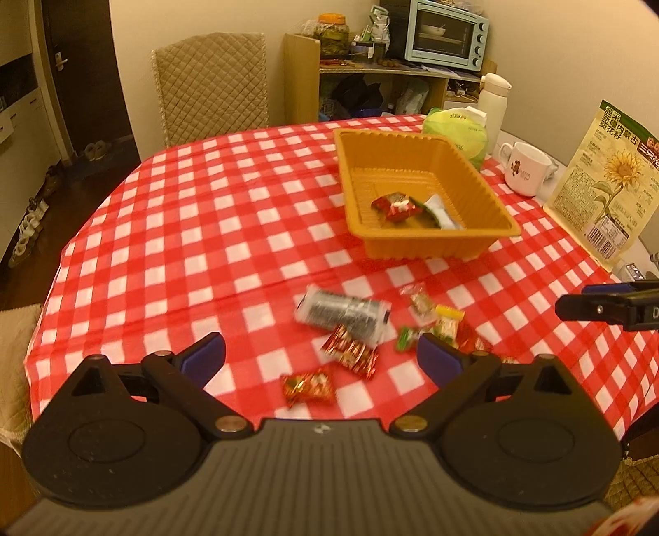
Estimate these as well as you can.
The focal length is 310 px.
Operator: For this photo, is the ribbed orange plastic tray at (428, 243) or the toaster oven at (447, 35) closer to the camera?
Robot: The ribbed orange plastic tray is closer.
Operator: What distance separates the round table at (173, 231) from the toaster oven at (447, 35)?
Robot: Approximately 54.8 inches.
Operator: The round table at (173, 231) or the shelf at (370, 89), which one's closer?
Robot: Going with the round table.
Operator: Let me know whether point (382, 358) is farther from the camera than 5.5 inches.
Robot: yes
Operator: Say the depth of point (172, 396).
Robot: About 2.7 inches.
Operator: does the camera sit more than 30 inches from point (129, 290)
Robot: no
